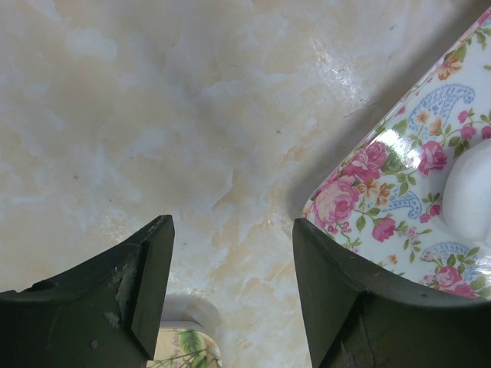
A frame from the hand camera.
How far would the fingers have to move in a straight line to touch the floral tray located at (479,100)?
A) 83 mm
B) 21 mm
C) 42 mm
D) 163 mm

D

